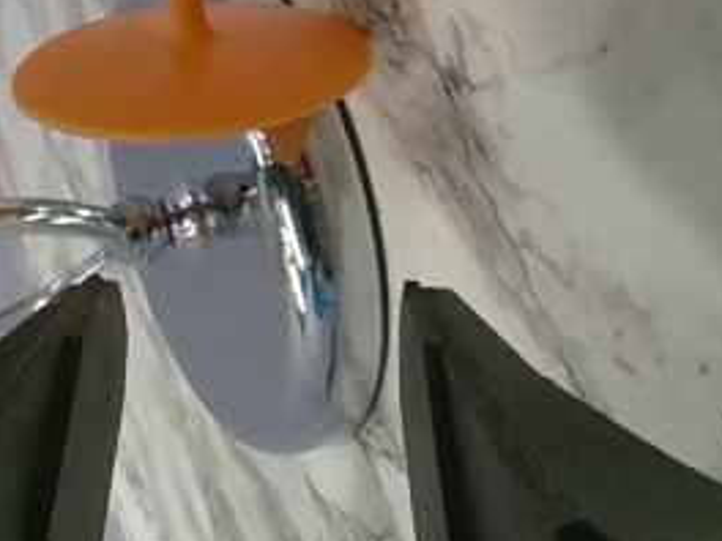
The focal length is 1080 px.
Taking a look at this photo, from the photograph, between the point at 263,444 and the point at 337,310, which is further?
the point at 263,444

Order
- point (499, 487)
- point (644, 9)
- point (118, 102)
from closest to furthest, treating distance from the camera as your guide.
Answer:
point (499, 487) < point (644, 9) < point (118, 102)

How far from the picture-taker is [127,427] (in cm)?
55.8

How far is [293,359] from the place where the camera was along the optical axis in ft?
0.922

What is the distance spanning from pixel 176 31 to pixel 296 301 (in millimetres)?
81

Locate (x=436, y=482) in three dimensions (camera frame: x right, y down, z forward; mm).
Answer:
(8, 24, 124)

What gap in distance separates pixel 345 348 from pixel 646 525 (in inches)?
8.08

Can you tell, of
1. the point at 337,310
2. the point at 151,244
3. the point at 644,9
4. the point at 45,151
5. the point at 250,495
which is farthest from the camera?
the point at 45,151

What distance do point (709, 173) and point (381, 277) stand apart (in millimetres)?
112

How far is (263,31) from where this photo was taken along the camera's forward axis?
218mm

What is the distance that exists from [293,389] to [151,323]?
182 mm

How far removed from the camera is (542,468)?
85 mm

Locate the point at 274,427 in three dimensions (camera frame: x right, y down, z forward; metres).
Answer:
(-0.025, 0.044, 0.308)

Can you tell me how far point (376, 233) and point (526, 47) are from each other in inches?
3.16

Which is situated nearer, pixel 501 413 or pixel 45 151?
pixel 501 413

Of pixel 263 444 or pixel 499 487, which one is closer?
pixel 499 487

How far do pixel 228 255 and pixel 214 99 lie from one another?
0.338 ft

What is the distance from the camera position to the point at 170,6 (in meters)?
0.214

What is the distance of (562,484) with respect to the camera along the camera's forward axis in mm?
81

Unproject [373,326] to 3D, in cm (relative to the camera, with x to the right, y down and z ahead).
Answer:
(0.3, 1.3, 26.5)

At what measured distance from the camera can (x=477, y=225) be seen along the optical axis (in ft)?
0.710

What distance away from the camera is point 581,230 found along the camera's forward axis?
189mm

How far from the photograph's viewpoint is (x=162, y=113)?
19.5 centimetres
